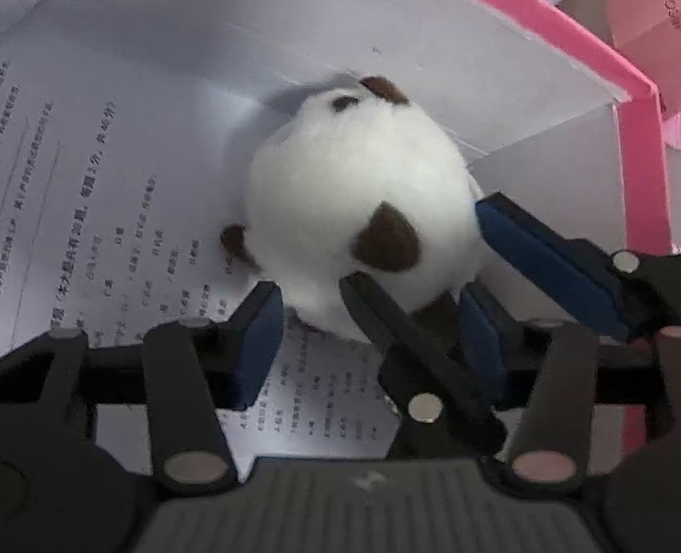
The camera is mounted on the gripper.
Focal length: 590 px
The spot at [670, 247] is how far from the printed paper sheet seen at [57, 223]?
19.0 centimeters
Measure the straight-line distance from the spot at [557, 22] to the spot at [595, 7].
81.3 centimeters
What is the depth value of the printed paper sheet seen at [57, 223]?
17.3 centimeters
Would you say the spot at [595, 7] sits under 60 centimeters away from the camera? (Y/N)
N
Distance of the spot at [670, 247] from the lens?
16.2 centimeters
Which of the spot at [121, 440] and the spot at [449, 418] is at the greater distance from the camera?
The spot at [121, 440]
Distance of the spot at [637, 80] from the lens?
16.3 centimeters
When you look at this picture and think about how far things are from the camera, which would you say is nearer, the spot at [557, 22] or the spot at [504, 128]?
The spot at [557, 22]
